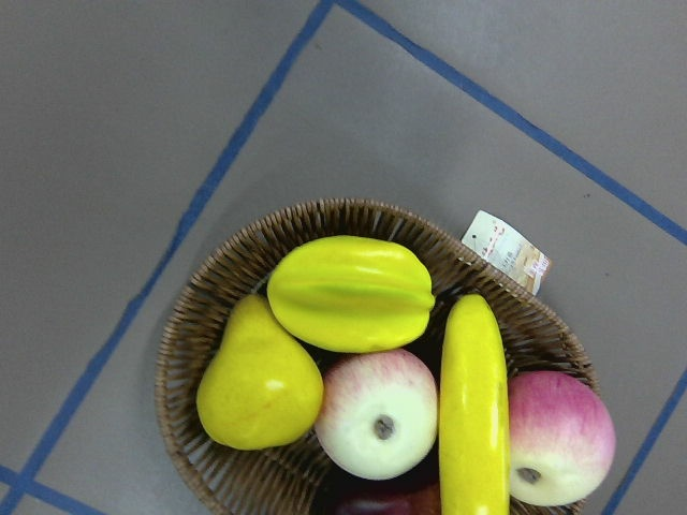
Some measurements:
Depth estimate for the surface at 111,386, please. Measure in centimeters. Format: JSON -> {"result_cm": 33.7}
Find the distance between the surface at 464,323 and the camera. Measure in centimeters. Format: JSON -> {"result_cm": 30.1}
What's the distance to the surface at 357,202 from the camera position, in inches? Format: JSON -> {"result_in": 12.2}
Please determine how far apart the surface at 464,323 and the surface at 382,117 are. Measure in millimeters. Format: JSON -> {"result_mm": 157}
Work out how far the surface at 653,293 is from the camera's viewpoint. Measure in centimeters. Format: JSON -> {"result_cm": 39.5}
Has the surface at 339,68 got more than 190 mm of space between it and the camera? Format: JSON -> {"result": true}
